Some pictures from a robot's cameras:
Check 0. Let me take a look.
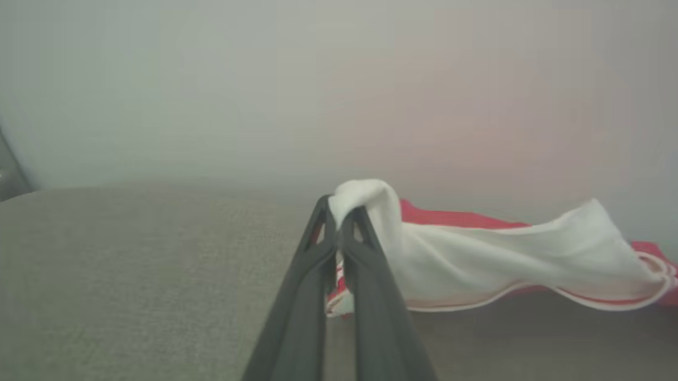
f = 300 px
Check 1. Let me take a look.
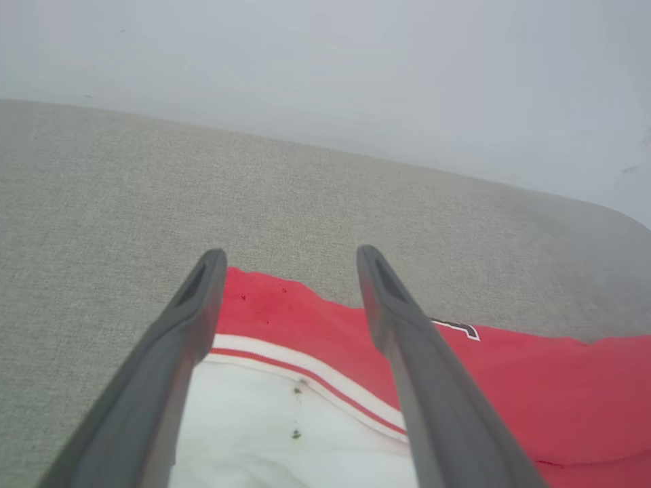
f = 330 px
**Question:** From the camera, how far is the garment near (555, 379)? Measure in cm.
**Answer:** 25.9

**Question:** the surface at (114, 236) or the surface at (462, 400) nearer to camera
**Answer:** surface at (462, 400)

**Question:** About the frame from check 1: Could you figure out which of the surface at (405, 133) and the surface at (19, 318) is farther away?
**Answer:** surface at (405, 133)

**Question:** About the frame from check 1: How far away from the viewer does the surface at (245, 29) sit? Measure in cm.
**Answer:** 47.3

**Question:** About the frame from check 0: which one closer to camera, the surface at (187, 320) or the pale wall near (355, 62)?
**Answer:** surface at (187, 320)

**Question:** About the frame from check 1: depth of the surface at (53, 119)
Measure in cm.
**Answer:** 34.0

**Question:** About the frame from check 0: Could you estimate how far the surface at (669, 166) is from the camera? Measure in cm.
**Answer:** 39.8

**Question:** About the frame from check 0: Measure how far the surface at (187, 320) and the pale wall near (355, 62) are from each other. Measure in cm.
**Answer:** 31.5

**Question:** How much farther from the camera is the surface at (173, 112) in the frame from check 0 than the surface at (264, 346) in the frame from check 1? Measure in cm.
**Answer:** 22.8

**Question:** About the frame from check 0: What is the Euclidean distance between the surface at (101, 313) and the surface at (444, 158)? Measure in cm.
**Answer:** 40.4

